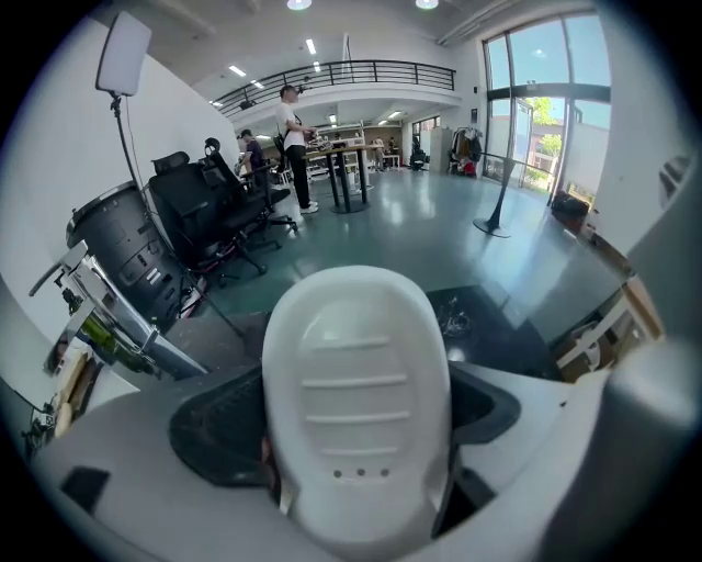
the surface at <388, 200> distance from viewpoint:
2.4m
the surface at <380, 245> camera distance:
1.4m
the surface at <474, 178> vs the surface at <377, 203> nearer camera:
The surface at <377, 203>
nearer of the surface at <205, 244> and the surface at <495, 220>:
The surface at <205, 244>
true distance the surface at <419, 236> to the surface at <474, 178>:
5.4m
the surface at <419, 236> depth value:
1.5m
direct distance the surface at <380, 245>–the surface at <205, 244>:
1.5m
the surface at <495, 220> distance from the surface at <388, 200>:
1.5m
